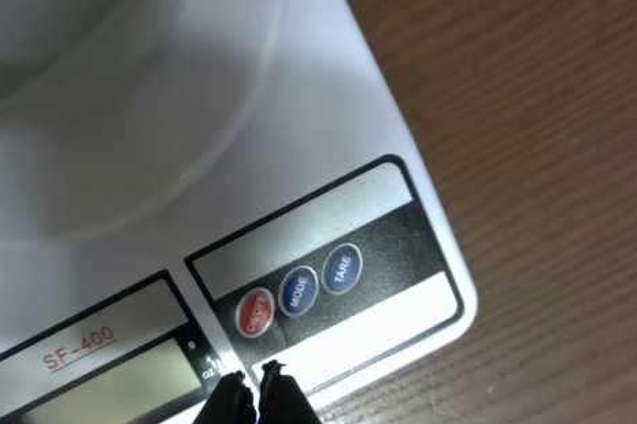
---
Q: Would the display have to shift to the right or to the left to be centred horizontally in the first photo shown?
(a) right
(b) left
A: a
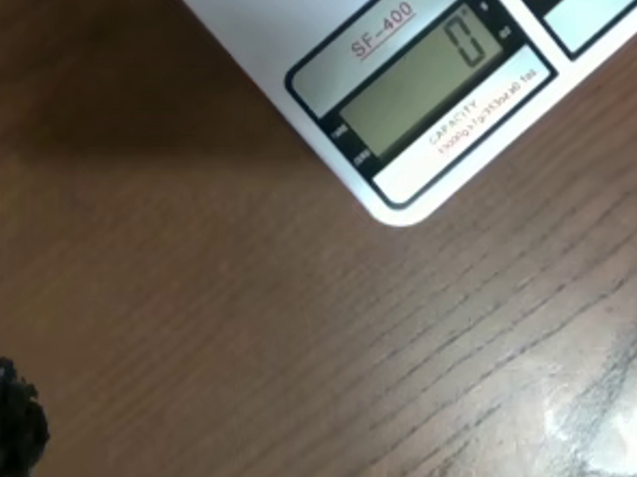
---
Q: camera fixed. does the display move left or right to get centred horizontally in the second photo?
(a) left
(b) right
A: a
